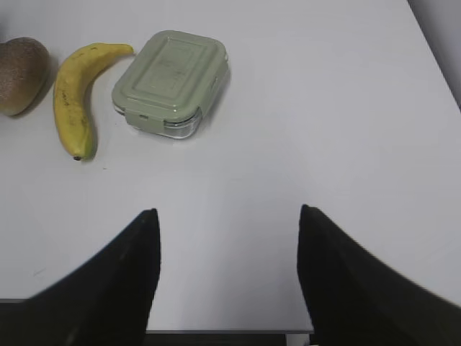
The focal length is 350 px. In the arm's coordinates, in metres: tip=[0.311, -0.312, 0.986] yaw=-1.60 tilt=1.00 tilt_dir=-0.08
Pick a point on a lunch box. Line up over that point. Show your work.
Lunch box: pixel (171, 82)
Spot straight below the gripper: (204, 329)
Error right in the image ≈ -0.046 m
Error up in the image ≈ 0.246 m
Image right, in the arm's axes = (cos(yaw), sin(yaw)) = (cos(-1.60), sin(-1.60)) = (-0.029, -1.000)
Image up, in the arm's axes = (-sin(yaw), cos(yaw)) = (1.000, -0.029)
Move = error right * image right + error up * image up = -0.046 * (-0.029, -1.000) + 0.246 * (1.000, -0.029) = (0.247, 0.039) m
Target = tip + move = (0.311, -0.312) + (0.247, 0.039) = (0.558, -0.273) m
Distance to move = sqrt(0.247^2 + 0.039^2) = 0.250 m
Lined up already (within 0.02 m)? 0.250 >= 0.02, so no
